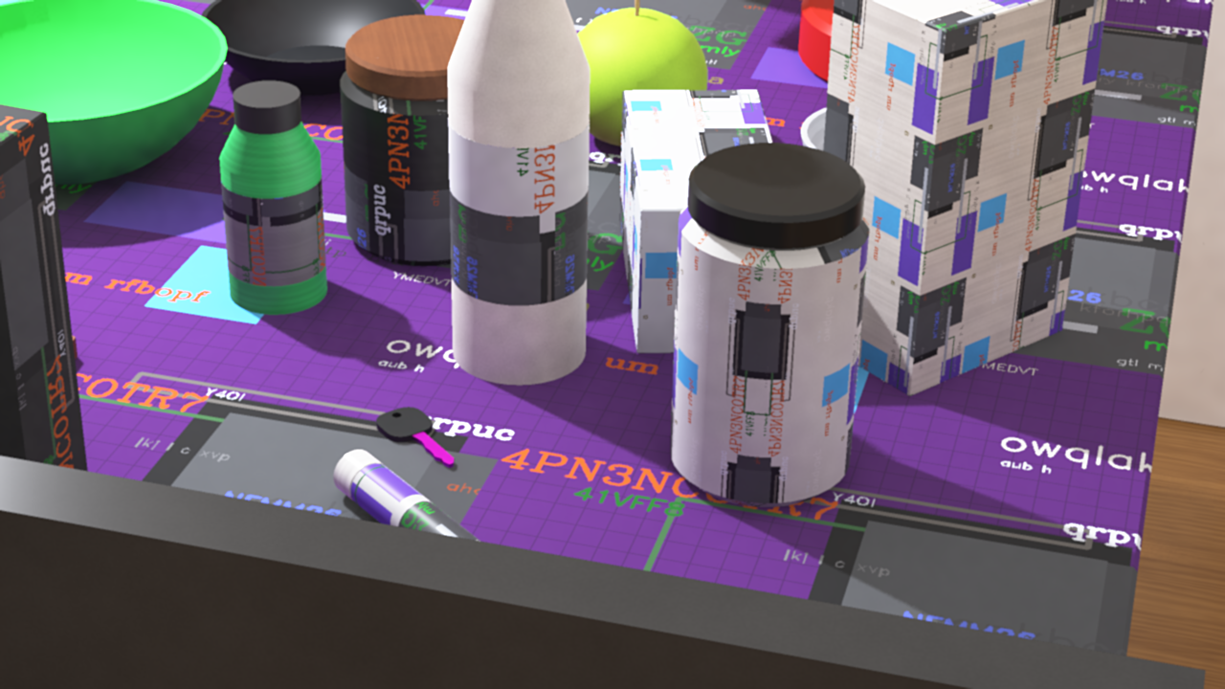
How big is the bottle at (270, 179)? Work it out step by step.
Actual size ≈ 10.7 cm
Opposite edges: (265, 81), (279, 313)
Apparent size = √((279 - 265)² + (313 - 81)²) = 232 px
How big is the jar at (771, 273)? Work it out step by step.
Actual size ≈ 14.6 cm
Opposite edges: (762, 507), (777, 142)
Apparent size = √((777 - 762)² + (507 - 142)²) = 365 px
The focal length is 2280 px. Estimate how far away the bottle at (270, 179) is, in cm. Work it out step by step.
Depth = focal length · actual size / apparent size = 2280 · 10.7 / 232 = 105.2 cm
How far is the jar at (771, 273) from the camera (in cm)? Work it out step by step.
Depth = focal length · actual size / apparent size = 2280 · 14.6 / 365 = 91.2 cm
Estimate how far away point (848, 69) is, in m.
0.971
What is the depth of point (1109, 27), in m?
1.383
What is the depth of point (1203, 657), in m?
2.075
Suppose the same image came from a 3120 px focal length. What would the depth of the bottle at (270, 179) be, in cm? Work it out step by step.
Depth = focal length · actual size / apparent size = 3120 · 10.7 / 232 = 143.9 cm
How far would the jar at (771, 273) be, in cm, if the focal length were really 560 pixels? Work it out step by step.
Depth = focal length · actual size / apparent size = 560 · 14.6 / 365 = 22.4 cm
